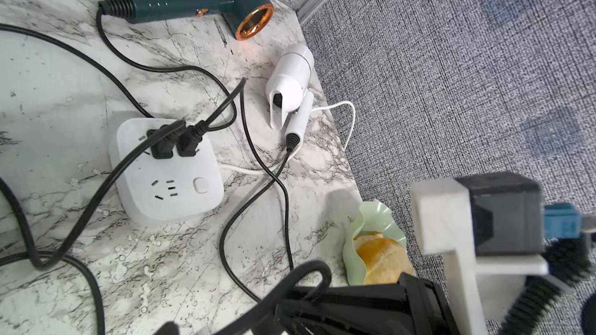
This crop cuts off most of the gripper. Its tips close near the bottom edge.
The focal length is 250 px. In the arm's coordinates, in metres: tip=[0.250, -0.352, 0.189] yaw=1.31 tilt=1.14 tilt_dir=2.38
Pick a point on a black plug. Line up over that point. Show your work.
Black plug: pixel (191, 138)
Where the gripper would land: (125, 327)
Error right in the picture ≈ 0.004 m
Error up in the picture ≈ 0.152 m
Picture right, in the arm's axes = (cos(yaw), sin(yaw)) = (cos(1.31), sin(1.31)) = (0.258, 0.966)
Picture up, in the arm's axes = (-sin(yaw), cos(yaw)) = (-0.966, 0.258)
Move = error right · picture right + error up · picture up = 0.004 · (0.258, 0.966) + 0.152 · (-0.966, 0.258) = (-0.146, 0.043) m
New position = tip + move = (0.250, -0.352) + (-0.146, 0.043) = (0.104, -0.309) m
Length of the move = √((-0.146)² + 0.043²) = 0.152 m
Already lined up (within 0.02 m)? 0.152 ≥ 0.02, so no
